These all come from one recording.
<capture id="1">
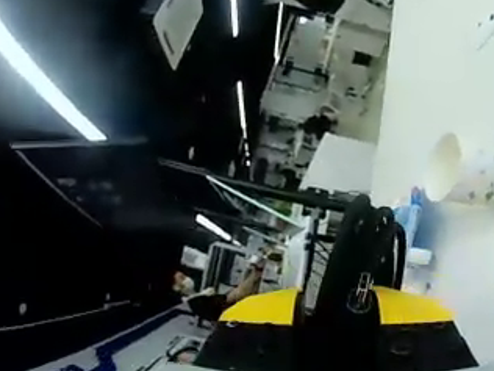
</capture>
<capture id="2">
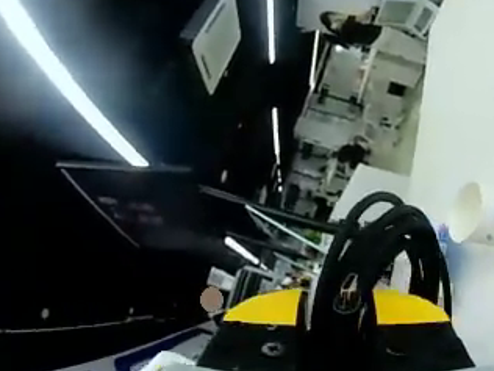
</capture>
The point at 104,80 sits 2.39 meters from the camera.
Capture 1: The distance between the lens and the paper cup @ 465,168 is 0.24 meters.
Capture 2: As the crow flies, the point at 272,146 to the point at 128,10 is 3.31 meters.
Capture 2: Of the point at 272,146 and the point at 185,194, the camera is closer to the point at 185,194.
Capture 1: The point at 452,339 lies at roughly 0.07 meters from the camera.
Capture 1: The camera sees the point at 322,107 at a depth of 4.93 meters.
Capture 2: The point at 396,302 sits 0.09 meters from the camera.
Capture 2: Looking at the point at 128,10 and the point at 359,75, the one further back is the point at 359,75.
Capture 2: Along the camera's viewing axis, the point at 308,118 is 5.12 meters out.
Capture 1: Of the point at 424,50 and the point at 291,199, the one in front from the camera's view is the point at 424,50.
